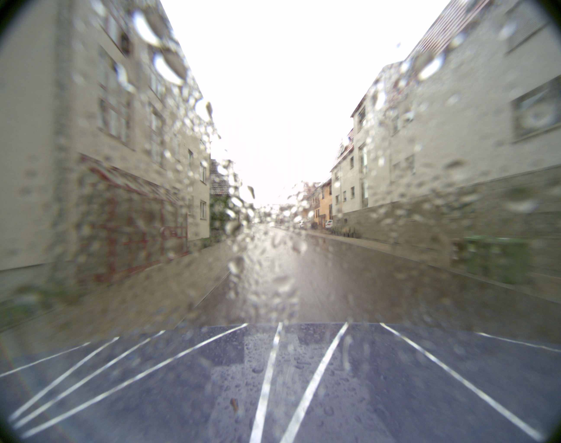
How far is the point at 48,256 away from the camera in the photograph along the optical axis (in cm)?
400

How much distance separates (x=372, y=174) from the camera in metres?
14.7

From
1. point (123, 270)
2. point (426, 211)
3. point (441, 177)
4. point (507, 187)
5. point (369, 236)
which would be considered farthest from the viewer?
point (369, 236)

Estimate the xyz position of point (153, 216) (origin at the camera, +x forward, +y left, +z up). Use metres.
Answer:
(6.17, 4.02, 0.23)

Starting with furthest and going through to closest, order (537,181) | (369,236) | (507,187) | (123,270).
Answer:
(369,236) → (507,187) → (537,181) → (123,270)

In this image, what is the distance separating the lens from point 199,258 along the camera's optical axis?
28.5 ft

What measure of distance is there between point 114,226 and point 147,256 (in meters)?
1.62

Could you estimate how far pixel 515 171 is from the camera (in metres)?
5.91

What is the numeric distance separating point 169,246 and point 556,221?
11500 mm

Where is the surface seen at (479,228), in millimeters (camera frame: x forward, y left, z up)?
(7038, -7052, -183)

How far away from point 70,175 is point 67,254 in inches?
66.3

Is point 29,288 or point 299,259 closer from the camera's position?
point 29,288

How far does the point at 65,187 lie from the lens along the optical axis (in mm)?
4192

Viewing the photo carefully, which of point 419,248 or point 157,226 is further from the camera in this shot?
point 419,248

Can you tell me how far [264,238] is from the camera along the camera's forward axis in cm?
1937

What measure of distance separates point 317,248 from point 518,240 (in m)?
7.76

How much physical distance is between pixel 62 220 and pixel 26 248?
0.76m

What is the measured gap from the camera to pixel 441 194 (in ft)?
28.1

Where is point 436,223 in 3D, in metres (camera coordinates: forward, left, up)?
(8.96, -7.02, 0.02)

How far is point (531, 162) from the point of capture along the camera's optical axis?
219 inches

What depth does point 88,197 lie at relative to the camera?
4.36 meters

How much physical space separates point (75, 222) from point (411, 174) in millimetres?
13617

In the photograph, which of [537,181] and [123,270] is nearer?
[123,270]
